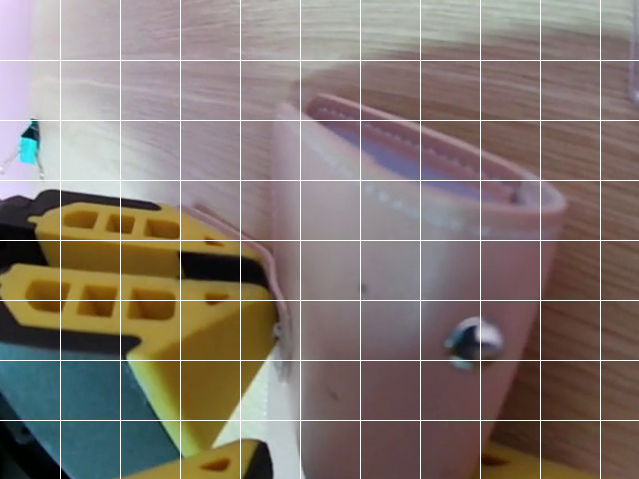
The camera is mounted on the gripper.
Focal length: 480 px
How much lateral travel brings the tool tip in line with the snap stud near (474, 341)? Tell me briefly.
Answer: Measured left/right from the fingertips, the snap stud near (474, 341) sits 1.3 cm to the right.
